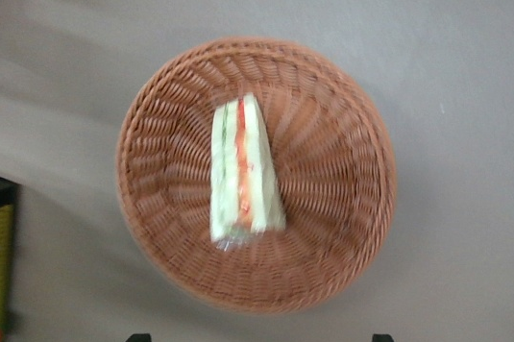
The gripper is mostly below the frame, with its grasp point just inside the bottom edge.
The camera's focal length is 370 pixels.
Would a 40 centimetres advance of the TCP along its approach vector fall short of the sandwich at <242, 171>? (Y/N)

N.

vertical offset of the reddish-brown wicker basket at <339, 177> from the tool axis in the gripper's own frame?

5.7 centimetres up.

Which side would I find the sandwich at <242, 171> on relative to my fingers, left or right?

Left.

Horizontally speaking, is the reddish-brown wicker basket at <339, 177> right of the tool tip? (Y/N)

Y.

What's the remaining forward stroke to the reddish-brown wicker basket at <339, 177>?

Approximately 26.6 centimetres.

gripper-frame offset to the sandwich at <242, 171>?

3.2 centimetres left; 6.6 centimetres up; 19.0 centimetres forward.

